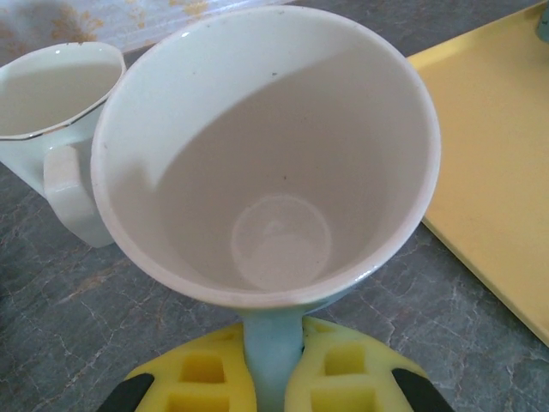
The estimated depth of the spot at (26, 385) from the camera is 0.190 m.
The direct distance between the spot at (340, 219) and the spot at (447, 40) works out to 0.298 m.
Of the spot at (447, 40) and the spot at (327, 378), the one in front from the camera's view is the spot at (327, 378).
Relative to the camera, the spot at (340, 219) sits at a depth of 0.129 m.
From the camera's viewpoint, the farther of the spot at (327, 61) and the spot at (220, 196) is the spot at (220, 196).
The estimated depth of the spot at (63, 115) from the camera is 0.197 m.
